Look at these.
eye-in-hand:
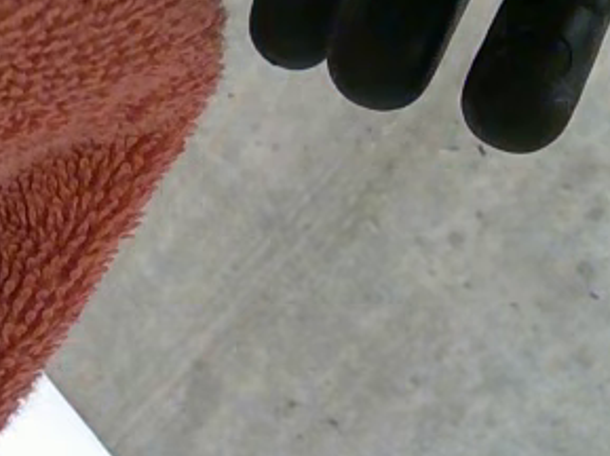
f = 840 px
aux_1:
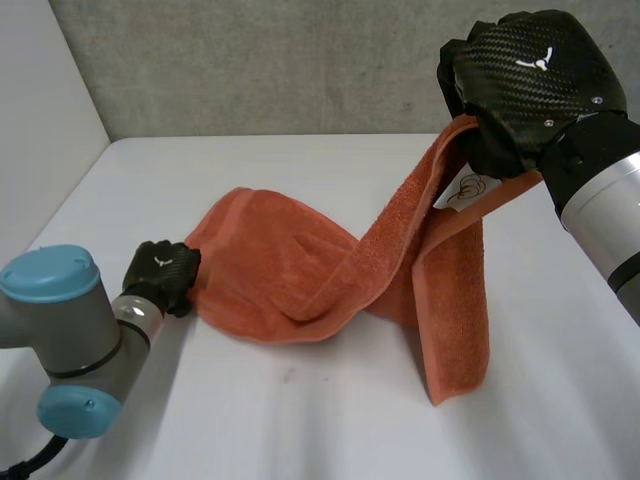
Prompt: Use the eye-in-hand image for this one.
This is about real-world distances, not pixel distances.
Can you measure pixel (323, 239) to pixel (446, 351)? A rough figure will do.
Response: 140mm.

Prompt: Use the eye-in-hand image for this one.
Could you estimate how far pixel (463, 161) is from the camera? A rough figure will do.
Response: 722mm.

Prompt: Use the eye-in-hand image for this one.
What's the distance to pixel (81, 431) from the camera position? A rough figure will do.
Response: 775mm.

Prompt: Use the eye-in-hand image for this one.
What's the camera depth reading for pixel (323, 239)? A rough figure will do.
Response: 749mm.

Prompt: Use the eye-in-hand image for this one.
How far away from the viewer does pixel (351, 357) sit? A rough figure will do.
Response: 732mm.

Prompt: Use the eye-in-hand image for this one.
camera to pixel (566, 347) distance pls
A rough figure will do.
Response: 686mm.

